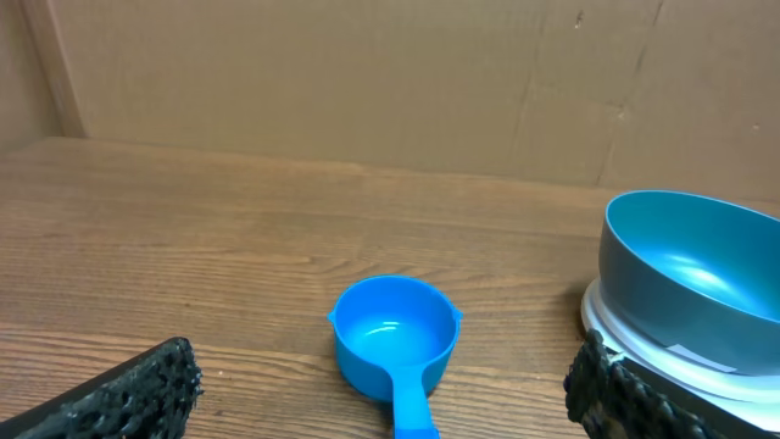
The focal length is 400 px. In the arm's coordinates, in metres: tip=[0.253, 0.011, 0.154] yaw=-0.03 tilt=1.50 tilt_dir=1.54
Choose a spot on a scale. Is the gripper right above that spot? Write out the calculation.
Scale: at (744, 394)
Spot straight below the gripper: below the image
Error right in the image ≈ 0.244 m
Error up in the image ≈ 0.101 m
Image right, in the arm's axes = (cos(yaw), sin(yaw)) = (cos(-0.03), sin(-0.03)) = (1.000, -0.030)
Image up, in the arm's axes = (-sin(yaw), cos(yaw)) = (0.030, 1.000)
Move = error right × image right + error up × image up = 0.244 × (1.000, -0.030) + 0.101 × (0.030, 1.000) = (0.247, 0.094) m
New position = tip + move = (0.253, 0.011) + (0.247, 0.094) = (0.500, 0.105) m
Length of the move = √(0.247² + 0.094²) = 0.264 m
Lined up (within 0.02 m)? 0.264 ≥ 0.02, so no
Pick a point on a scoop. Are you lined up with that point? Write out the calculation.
Scoop: at (394, 317)
Spot straight below the gripper: below the image
Error right in the image ≈ 0.016 m
Error up in the image ≈ 0.168 m
Image right, in the arm's axes = (cos(yaw), sin(yaw)) = (cos(-0.03), sin(-0.03)) = (1.000, -0.030)
Image up, in the arm's axes = (-sin(yaw), cos(yaw)) = (0.030, 1.000)
Move = error right × image right + error up × image up = 0.016 × (1.000, -0.030) + 0.168 × (0.030, 1.000) = (0.021, 0.168) m
New position = tip + move = (0.253, 0.011) + (0.021, 0.168) = (0.274, 0.179) m
Length of the move = √(0.021² + 0.168²) = 0.169 m
Lined up (within 0.02 m)? 0.169 ≥ 0.02, so no
